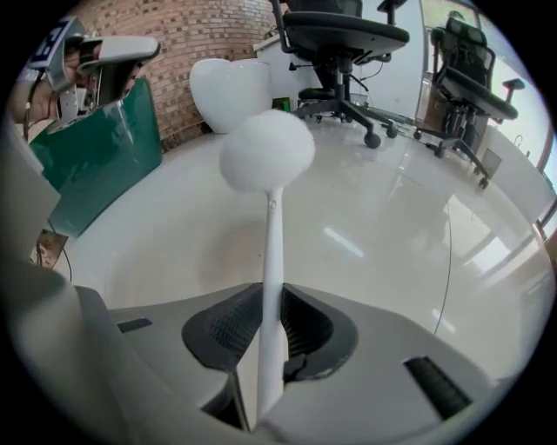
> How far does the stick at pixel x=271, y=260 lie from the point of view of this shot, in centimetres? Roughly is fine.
12cm
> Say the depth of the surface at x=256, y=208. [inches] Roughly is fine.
10in
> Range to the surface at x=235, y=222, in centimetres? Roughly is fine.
24cm
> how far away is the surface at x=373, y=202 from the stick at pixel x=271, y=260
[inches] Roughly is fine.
10in
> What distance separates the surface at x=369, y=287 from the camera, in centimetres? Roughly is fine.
14cm
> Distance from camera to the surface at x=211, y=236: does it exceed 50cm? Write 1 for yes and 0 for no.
0
